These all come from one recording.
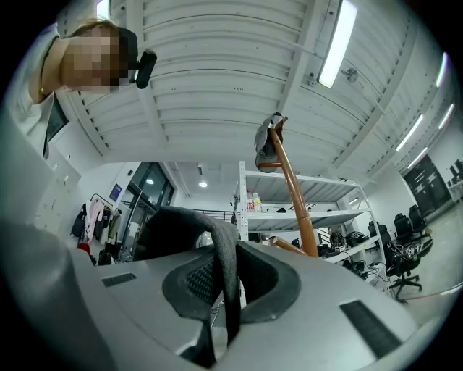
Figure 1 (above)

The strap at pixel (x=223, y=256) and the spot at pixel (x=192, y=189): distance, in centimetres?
Around 686 centimetres, point to point.
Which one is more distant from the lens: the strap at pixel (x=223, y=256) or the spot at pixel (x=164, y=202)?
The spot at pixel (x=164, y=202) lies farther out.
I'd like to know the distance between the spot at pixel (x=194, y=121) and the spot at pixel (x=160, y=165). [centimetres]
438 centimetres
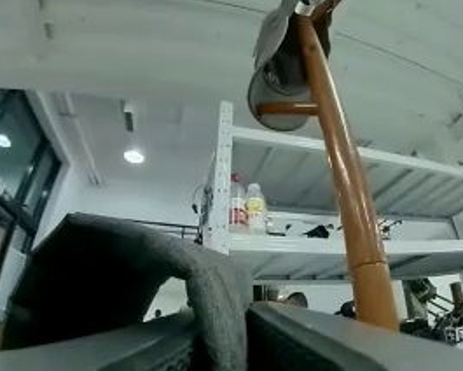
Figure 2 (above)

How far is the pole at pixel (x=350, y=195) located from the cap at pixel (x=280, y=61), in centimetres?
Around 30 centimetres.
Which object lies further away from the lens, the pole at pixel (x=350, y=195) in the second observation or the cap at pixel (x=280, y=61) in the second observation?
The cap lies farther out.
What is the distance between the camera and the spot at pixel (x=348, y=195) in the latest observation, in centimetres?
Somewhere near 23 centimetres.
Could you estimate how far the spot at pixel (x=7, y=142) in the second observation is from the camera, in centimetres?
Depth: 396 centimetres.
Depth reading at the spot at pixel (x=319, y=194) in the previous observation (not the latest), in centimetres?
140 centimetres from the camera.
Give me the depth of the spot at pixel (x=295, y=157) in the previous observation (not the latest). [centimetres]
The spot at pixel (x=295, y=157) in the previous observation (not the latest) sits about 212 centimetres away.
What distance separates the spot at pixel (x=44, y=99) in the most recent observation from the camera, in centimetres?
427 centimetres.
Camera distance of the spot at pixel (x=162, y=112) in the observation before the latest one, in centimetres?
Somewhere near 135 centimetres.
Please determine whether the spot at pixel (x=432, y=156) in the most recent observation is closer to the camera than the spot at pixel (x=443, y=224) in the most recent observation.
no
